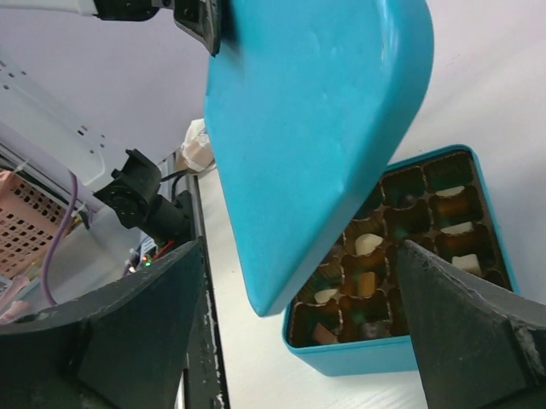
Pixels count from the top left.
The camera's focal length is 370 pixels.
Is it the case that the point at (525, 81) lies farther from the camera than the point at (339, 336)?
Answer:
Yes
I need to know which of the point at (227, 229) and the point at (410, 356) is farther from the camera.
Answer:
The point at (227, 229)
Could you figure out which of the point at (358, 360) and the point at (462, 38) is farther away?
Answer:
The point at (462, 38)
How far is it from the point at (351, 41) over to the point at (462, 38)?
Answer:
53.9 cm
